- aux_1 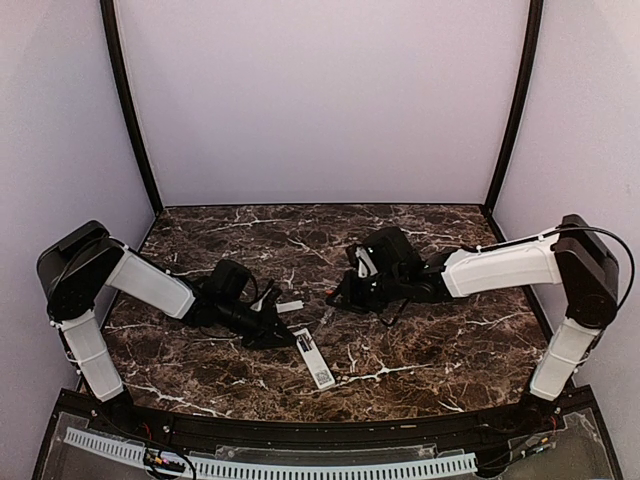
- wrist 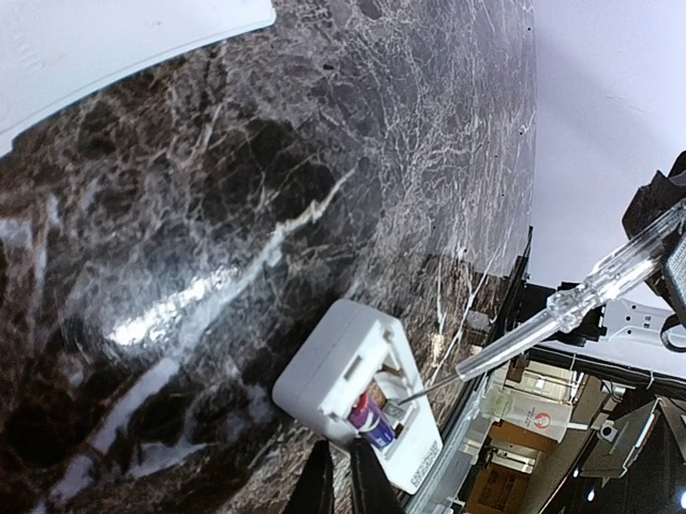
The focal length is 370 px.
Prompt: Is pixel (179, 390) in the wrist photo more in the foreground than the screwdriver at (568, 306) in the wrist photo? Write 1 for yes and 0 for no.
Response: 1

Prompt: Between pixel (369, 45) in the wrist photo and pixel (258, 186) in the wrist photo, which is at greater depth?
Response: pixel (369, 45) in the wrist photo

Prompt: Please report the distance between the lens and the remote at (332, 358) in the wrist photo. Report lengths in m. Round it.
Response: 0.09 meters

